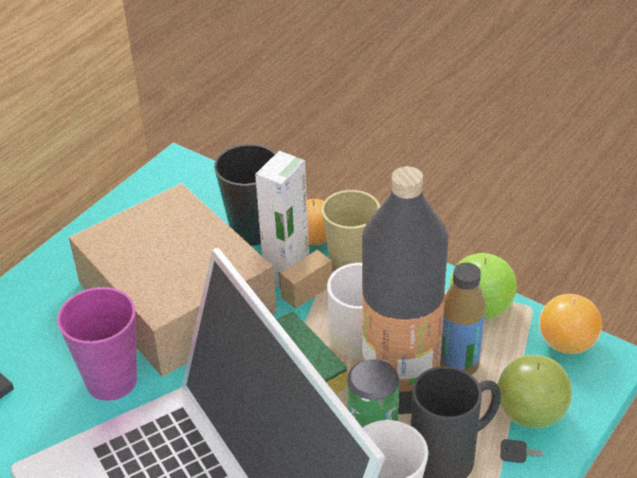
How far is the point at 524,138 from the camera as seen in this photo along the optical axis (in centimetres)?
288.6

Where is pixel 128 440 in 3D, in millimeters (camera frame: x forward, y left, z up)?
(1228, 211, -224)

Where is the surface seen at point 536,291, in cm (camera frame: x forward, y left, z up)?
(247.3, -48.1, -11.6)

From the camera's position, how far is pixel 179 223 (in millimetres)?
1395

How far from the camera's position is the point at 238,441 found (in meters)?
1.186

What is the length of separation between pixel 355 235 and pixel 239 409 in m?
0.288

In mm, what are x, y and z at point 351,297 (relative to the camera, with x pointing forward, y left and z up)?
(1357, -40, -71)

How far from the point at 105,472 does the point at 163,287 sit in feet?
0.755

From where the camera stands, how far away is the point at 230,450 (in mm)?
1203

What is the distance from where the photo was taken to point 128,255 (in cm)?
135.3

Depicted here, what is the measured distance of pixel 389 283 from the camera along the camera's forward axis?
1.129m

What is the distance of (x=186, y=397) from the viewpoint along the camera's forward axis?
1.273 m

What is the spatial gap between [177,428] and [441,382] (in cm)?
30.0

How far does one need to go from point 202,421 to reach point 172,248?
0.231 m

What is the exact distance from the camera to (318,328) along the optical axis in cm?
136.5

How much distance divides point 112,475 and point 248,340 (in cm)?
22.0

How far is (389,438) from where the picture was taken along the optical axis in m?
1.146
